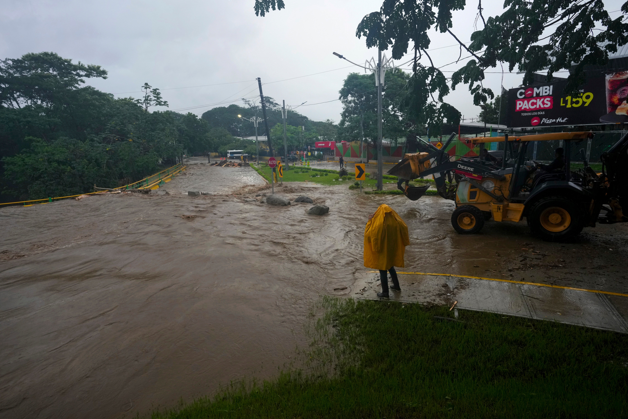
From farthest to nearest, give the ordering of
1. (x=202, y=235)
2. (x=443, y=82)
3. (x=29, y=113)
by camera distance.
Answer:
(x=29, y=113), (x=202, y=235), (x=443, y=82)

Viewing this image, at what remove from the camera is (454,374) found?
3.60m

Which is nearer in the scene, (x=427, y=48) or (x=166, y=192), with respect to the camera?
(x=427, y=48)

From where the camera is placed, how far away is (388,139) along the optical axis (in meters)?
40.6

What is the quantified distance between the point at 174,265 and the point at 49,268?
10.7 feet

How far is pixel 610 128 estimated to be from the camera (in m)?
20.3

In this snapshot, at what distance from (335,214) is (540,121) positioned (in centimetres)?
1458

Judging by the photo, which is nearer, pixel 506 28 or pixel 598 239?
pixel 506 28

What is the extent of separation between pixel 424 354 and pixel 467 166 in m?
7.29

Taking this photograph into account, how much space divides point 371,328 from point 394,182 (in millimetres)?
18886

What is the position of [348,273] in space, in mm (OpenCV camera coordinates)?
(796, 1474, 7808)

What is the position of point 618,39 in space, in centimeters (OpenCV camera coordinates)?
(421, -235, 464)

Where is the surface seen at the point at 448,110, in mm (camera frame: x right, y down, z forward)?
(1850, -1361, 4605)

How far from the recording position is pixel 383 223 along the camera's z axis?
533 centimetres

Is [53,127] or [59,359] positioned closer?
[59,359]

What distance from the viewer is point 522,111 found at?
20.3 m

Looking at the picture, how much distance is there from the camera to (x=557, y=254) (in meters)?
7.69

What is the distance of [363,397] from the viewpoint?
10.6ft

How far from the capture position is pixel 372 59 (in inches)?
728

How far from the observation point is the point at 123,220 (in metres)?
14.1

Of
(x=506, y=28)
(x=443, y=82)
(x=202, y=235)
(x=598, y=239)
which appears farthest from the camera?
(x=202, y=235)

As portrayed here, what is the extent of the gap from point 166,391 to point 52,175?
102ft

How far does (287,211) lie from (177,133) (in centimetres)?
3432
